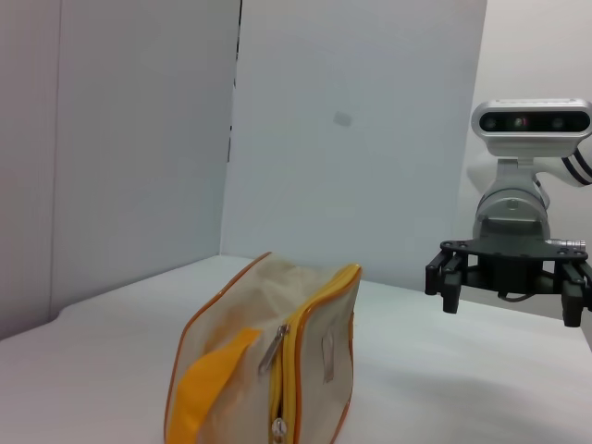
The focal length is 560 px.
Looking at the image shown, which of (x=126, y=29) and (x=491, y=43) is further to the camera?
(x=491, y=43)

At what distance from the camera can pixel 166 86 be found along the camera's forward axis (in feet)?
2.655

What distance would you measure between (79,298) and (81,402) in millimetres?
265

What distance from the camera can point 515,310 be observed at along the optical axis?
3.218 ft

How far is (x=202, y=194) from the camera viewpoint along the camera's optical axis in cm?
95.2

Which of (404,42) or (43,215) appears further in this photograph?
(404,42)

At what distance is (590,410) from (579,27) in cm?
97.4

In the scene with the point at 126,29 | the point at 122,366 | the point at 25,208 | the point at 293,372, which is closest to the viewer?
the point at 293,372

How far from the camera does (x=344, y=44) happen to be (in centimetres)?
93.7

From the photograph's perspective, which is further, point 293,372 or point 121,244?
point 121,244

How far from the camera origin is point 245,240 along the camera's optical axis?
1.032 m

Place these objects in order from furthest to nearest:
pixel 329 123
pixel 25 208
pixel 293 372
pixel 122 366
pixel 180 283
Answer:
pixel 329 123 > pixel 180 283 > pixel 25 208 > pixel 122 366 > pixel 293 372

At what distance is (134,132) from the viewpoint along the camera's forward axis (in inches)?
29.97

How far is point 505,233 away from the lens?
48.1 centimetres

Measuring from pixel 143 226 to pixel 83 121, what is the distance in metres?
0.194

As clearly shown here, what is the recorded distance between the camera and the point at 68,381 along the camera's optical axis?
50.2 cm

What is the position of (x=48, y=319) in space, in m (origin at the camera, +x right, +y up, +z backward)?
(-0.282, -0.111, -0.666)

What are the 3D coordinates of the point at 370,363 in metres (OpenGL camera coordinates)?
(0.088, -0.151, -0.617)

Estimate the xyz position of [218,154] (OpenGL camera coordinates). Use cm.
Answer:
(-12.4, 12.2, -98.4)

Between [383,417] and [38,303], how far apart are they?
1.334 feet

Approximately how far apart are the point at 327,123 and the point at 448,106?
0.647 ft

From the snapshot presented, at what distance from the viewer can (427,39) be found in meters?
0.907

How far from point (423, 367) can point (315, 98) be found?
51.6cm
